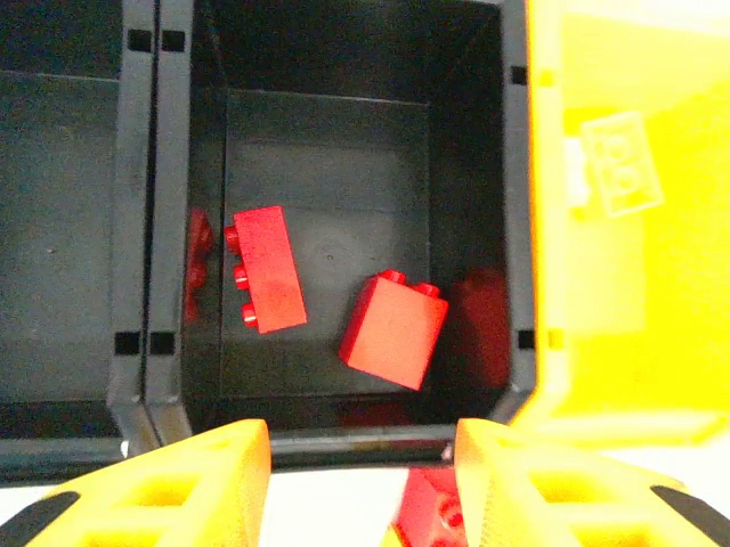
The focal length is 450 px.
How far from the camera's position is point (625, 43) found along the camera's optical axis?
0.586 feet

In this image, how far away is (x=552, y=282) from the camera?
0.146 meters

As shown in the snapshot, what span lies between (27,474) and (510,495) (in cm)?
17.1

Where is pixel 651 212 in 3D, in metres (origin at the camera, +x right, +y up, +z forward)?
(0.156, 0.033, 0.236)

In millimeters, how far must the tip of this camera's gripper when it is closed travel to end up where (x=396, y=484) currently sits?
139

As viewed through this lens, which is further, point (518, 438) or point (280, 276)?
point (280, 276)

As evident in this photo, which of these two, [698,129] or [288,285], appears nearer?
[288,285]

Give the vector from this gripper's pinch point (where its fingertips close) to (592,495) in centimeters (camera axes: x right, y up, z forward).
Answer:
(3.5, 0.1, -2.5)

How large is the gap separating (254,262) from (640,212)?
207 mm

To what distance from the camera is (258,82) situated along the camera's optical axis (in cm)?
20.4

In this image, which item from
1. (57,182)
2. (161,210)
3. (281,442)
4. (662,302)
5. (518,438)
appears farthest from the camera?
(662,302)

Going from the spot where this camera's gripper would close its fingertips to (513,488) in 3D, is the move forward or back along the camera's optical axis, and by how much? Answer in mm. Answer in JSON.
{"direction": "back", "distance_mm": 30}

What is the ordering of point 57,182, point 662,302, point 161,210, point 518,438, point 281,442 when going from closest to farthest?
point 518,438, point 161,210, point 281,442, point 57,182, point 662,302

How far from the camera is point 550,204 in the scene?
0.148m

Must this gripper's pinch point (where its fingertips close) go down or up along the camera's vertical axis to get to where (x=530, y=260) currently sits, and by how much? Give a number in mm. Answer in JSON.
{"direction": "up", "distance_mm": 40}

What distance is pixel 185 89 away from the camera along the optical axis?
0.132 m

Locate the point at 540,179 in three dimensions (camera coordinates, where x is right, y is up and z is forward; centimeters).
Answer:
(6.0, 3.2, 14.8)

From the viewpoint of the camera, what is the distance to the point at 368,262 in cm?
21.5

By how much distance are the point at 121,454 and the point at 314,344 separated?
0.088 metres

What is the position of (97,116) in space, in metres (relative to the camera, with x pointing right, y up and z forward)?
(-0.117, 0.071, 0.199)

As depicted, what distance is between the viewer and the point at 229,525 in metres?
0.067

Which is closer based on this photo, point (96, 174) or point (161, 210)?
point (161, 210)

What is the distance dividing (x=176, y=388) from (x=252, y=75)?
0.464 feet

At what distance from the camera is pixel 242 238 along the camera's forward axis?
17.6 centimetres

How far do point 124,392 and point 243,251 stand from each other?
7.0 cm

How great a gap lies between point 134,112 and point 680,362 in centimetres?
25.8

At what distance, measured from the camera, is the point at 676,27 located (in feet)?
0.559
